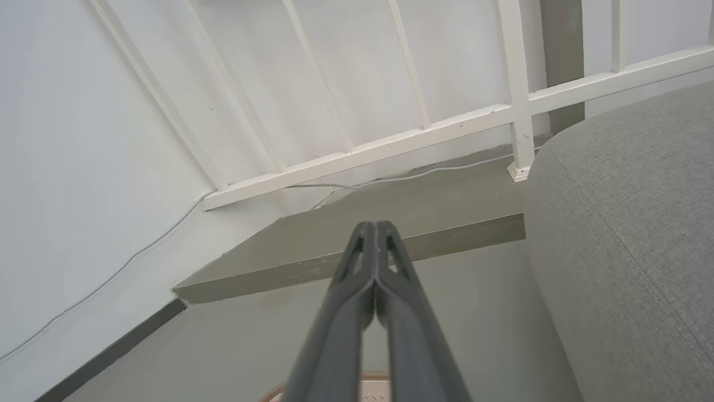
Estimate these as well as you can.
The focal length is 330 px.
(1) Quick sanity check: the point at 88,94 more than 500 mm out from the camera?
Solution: Yes.
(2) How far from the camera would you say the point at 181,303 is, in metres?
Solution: 0.977 m.
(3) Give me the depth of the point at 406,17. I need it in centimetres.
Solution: 86.2 cm.
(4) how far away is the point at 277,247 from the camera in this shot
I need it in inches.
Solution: 36.8 in.
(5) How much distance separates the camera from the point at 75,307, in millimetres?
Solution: 822 mm.
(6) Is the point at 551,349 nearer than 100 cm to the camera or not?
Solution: Yes.
